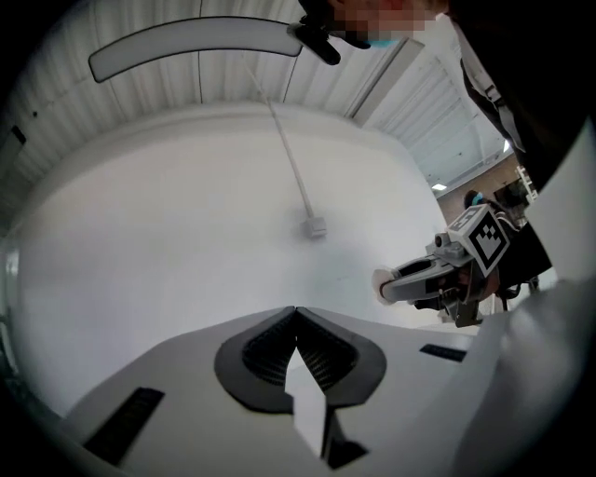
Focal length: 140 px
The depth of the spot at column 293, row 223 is 64.4 cm.
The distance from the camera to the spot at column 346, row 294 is 61.8 cm.
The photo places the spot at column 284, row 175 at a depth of 71.1 cm.
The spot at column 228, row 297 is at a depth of 47.8 cm.
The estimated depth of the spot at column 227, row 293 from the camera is 48.2 cm.
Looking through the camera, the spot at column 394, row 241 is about 82.7 cm away.
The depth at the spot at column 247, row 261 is 53.6 cm.
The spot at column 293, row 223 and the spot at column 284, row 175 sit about 27.8 cm from each other.
